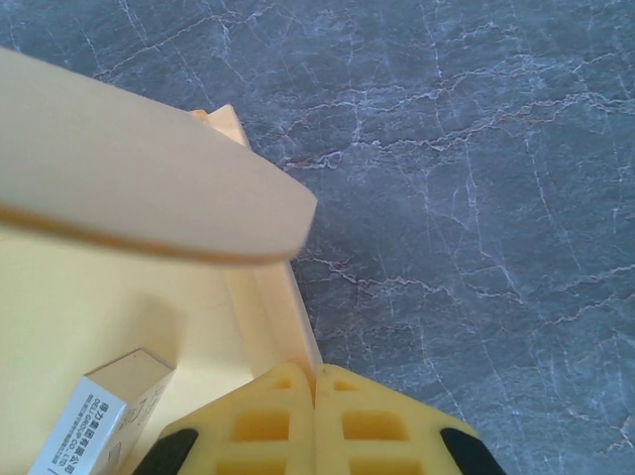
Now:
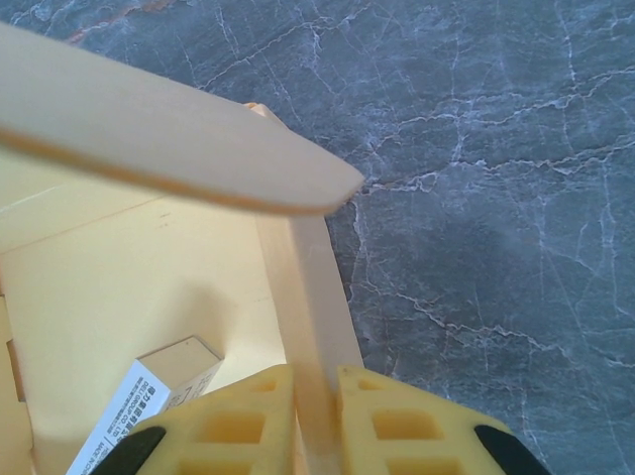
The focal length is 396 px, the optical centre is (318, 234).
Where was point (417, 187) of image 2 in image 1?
[325, 164]
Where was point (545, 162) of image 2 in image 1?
[425, 142]
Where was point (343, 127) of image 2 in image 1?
[256, 113]
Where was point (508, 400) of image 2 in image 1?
[410, 337]
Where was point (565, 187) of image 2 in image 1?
[440, 160]
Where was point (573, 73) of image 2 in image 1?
[440, 71]
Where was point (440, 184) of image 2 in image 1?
[345, 161]
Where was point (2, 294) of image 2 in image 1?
out of view
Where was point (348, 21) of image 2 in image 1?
[255, 17]
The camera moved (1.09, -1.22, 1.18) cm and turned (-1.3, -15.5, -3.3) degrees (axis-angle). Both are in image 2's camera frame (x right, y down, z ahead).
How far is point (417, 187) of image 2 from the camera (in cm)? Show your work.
Same point in image 1: (325, 164)
Lens distortion: small
With the camera's turn undone = (325, 164) rotated by (1.3, 15.5, 3.3) degrees = (440, 155)
Disparity in y = 155 - 187 = -32 px
Pixels from centre = 155 - 234 = -79 px
Depth = (focal length · move down - pixels from centre · move ahead) / disparity = (396 · (-1.22) - (-79) · 1.18) / (-32) = (-483.12 - (-93.22)) / (-32) = -389.9 / (-32) = 12.2 cm
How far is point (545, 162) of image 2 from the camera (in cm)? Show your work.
Same point in image 1: (425, 142)
Lens distortion: small
With the camera's turn undone = (425, 142) rotated by (1.3, 15.5, 3.3) degrees = (560, 131)
Disparity in y = 131 - 162 = -31 px
Pixels from centre = 131 - 234 = -103 px
Depth = (focal length · move down - pixels from centre · move ahead) / disparity = (396 · (-1.22) - (-103) · 1.18) / (-31) = (-483.12 - (-121.54)) / (-31) = -361.58 / (-31) = 11.7 cm
